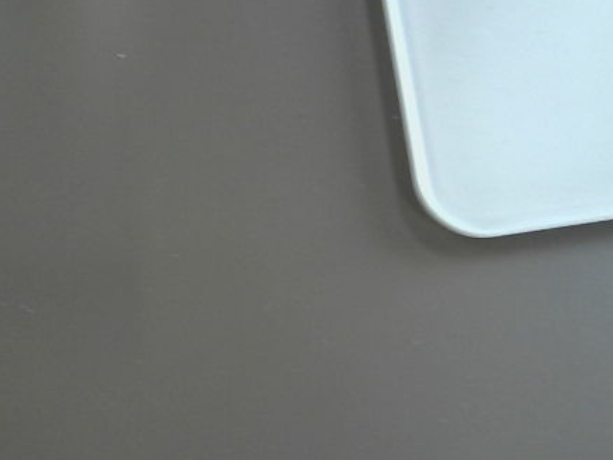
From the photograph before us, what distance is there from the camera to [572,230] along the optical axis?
339 mm

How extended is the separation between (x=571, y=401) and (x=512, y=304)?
54 mm

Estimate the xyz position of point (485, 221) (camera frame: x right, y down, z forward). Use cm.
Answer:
(9.1, -0.4, 33.4)

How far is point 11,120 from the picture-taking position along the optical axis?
12.86 inches

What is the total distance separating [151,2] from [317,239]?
0.156m

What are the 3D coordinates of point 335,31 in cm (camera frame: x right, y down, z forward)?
(1.6, -10.7, 35.2)

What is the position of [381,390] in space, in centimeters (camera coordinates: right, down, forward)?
(3.6, 7.6, 31.2)

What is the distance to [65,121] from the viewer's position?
1.078ft

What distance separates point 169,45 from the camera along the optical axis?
0.343 meters

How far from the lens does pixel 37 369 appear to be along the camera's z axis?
300 mm

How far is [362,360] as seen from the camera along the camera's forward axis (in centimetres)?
31.4

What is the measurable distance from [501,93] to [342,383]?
6.90 inches

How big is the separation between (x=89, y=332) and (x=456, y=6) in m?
0.258

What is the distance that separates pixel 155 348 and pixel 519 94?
0.755 ft

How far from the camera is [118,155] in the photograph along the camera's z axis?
1.073 ft

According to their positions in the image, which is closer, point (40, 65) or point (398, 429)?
point (398, 429)

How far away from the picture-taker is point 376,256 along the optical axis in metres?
0.327

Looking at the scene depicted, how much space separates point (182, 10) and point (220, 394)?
20.0 cm

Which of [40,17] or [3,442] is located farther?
[40,17]

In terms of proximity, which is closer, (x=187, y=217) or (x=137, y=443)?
(x=137, y=443)

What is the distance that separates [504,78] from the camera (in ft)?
1.161
